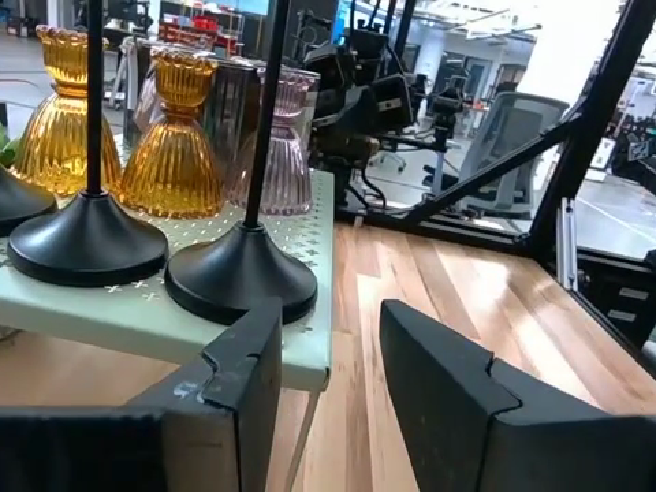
1. How much farther forward along the gripper's axis is the black candle stick holder at <230, 272> than the fingertips in millimeters? Roughly is fine.
71 mm.
2. My fingers vs the black candle stick holder at <230, 272>: how far apart, left to right in millimeters? Roughly is fine.
Left 36 mm.
